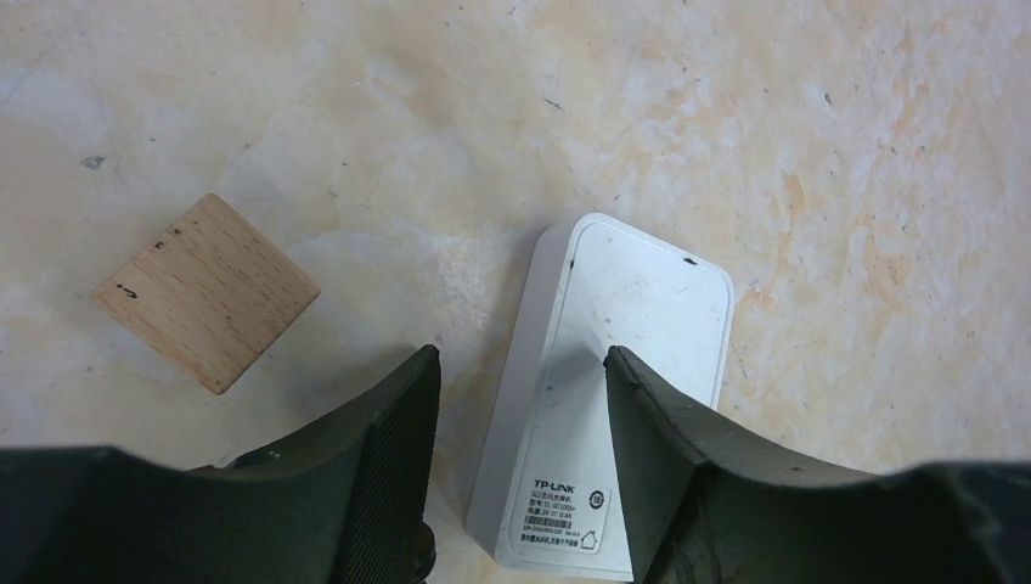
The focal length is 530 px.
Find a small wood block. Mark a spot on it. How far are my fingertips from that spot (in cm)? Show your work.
Where the fingertips would meet: at (523, 360), depth ≈ 14.9 cm
Small wood block: at (209, 295), depth ≈ 10.4 cm
Ahead = object depth - fingertip depth = 10.4 - 14.9 = -4.5 cm
Right of the fingertips ≈ -6.3 cm
Down from the fingertips ≈ -1.9 cm
Straight-line distance = sqrt(ahead^2 + right^2 + down^2) = sqrt((-4.5)^2 + (-6.3)^2 + (-1.9)^2) = 8.0 cm
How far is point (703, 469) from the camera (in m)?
0.069
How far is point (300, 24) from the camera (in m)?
0.144
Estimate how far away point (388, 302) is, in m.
0.150
